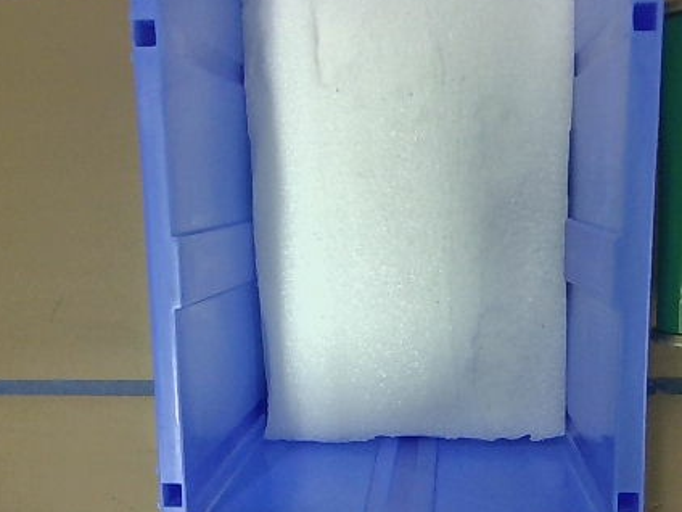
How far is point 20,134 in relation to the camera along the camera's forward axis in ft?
1.50

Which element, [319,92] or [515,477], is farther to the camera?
[319,92]

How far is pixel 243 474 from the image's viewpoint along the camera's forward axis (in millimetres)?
375

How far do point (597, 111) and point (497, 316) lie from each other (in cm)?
12.1

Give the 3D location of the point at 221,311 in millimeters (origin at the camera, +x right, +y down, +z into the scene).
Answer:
(-57, 27, 361)

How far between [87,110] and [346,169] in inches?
6.42

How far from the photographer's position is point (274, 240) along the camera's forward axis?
0.41 meters

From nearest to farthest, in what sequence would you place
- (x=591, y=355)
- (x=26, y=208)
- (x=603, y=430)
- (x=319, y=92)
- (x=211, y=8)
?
(x=603, y=430)
(x=591, y=355)
(x=211, y=8)
(x=319, y=92)
(x=26, y=208)

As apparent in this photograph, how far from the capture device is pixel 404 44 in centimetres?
39.2

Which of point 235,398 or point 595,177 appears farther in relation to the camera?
point 235,398

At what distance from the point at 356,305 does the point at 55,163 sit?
20.1cm

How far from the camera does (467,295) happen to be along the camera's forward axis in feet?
1.30

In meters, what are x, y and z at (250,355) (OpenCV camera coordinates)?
(-0.049, 0.054, 0.405)

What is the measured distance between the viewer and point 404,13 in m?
0.39

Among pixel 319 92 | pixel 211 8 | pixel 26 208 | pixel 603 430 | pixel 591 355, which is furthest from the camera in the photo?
pixel 26 208

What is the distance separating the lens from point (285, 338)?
0.41 meters

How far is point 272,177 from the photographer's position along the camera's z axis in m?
0.41

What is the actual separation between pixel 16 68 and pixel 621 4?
1.113 ft

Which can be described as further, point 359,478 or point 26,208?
point 26,208

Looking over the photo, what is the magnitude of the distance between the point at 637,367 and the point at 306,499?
163 millimetres

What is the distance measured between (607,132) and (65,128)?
308 millimetres

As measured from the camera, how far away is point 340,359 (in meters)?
0.41

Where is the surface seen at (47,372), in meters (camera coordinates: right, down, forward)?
(-0.181, 0.072, 0.467)
